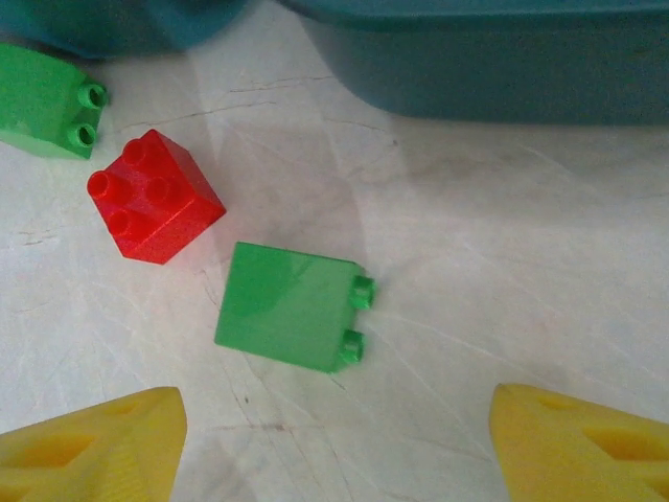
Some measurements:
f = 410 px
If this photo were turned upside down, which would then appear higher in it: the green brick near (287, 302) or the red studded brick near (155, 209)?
the green brick
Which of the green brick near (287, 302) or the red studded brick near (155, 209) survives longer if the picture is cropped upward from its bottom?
the red studded brick
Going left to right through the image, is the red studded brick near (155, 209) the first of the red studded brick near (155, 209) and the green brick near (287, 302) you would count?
yes
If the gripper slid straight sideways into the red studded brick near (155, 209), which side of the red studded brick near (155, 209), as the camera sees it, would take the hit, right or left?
right
